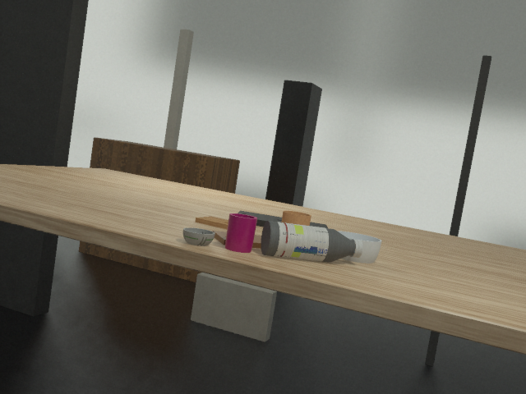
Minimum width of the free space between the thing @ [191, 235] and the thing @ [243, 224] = 2 centimeters
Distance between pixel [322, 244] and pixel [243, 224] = 13 centimeters
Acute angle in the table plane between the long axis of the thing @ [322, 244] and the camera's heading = 76 degrees
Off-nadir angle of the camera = 85 degrees
